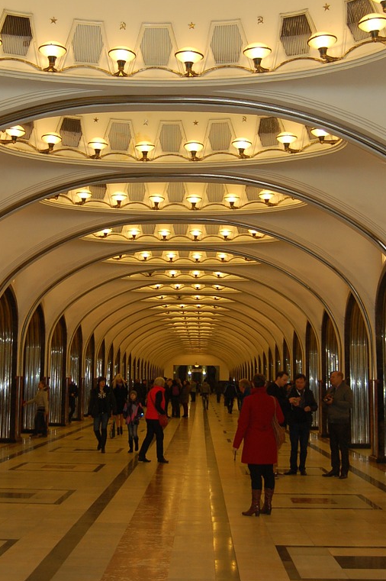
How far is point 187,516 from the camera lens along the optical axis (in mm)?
9902

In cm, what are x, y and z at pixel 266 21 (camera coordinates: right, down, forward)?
(80, -289, 943)

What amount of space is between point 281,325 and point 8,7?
24.8m

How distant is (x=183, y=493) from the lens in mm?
11662

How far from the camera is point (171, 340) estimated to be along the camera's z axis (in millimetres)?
59141

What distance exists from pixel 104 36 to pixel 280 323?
24256mm

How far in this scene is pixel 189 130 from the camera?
1349 centimetres

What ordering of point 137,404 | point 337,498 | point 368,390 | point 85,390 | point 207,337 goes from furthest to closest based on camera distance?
point 207,337
point 85,390
point 368,390
point 137,404
point 337,498

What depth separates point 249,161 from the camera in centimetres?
1334

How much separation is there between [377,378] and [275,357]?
21.7m

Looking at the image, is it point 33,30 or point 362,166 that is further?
point 362,166

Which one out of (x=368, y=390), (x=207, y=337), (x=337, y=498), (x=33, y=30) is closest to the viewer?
(x=33, y=30)

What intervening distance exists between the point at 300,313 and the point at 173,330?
24.1m

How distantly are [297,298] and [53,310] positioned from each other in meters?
6.85

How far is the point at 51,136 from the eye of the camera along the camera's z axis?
12665 millimetres

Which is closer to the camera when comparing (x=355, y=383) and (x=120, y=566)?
(x=120, y=566)

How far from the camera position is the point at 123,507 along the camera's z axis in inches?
411

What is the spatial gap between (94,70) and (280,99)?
2114 millimetres

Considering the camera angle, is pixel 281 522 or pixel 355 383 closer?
pixel 281 522

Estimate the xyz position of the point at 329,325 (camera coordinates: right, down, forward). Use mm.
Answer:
(3714, 938, 24479)

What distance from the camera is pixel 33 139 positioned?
42.1 ft

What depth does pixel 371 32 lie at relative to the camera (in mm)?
8315

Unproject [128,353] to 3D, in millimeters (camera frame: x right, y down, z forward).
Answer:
(-3622, 3487, 50195)
